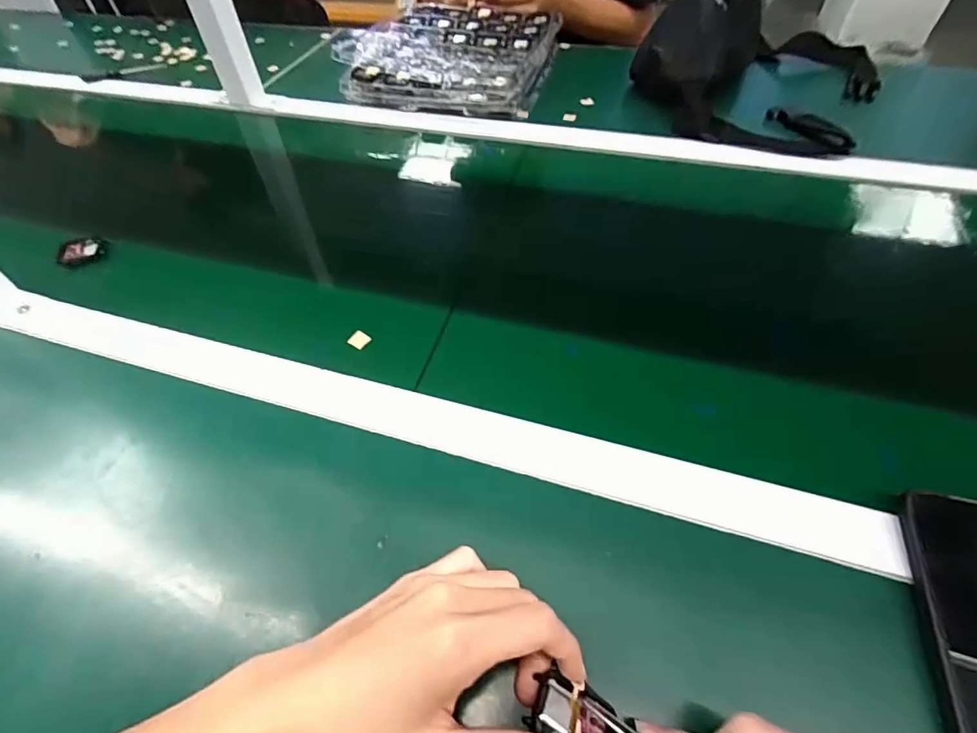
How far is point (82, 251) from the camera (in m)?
0.520
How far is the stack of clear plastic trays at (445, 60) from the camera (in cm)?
75.1
